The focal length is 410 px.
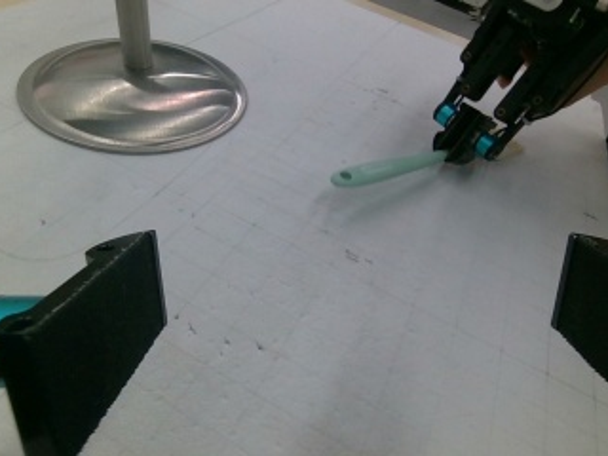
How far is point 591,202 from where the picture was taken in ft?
1.03

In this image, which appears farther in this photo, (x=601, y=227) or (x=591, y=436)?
(x=601, y=227)

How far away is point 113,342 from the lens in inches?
2.97

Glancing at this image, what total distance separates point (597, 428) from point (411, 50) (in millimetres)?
389

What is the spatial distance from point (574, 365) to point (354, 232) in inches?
5.27

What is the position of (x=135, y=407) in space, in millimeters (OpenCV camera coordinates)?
(-63, 68, 157)

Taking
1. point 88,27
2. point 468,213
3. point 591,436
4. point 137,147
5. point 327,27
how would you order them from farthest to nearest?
point 327,27 → point 88,27 → point 468,213 → point 137,147 → point 591,436

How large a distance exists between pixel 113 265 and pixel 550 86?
275 millimetres

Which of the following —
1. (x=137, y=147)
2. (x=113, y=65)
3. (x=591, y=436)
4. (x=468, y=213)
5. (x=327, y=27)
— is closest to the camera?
(x=591, y=436)

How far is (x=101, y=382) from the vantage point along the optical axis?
0.238 feet

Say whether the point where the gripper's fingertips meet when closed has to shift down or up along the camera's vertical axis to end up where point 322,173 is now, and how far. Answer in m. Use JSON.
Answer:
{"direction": "up", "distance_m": 0.043}

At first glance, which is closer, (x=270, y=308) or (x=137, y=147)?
(x=270, y=308)

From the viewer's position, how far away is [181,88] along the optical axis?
30.0 cm

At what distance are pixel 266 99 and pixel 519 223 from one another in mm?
207

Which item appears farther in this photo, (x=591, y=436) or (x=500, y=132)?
(x=500, y=132)

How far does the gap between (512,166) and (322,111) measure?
159 millimetres

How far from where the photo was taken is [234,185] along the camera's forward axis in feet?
0.82

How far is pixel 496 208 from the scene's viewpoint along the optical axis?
285 millimetres

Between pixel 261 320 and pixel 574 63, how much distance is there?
236 millimetres

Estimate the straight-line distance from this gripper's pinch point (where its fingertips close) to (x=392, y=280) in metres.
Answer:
0.12

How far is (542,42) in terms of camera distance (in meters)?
0.25

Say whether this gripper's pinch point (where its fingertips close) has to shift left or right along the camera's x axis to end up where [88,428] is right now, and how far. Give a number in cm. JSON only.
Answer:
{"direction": "left", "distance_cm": 4.9}

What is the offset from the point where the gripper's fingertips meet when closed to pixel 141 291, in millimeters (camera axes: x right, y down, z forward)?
(-46, 5, -29)

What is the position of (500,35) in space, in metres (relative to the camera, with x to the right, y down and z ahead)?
(0.132, -0.130, 0.271)

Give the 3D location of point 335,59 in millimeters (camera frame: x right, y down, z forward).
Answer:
(30, -161, 394)

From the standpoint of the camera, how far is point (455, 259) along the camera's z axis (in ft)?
0.80

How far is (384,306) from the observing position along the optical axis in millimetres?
210
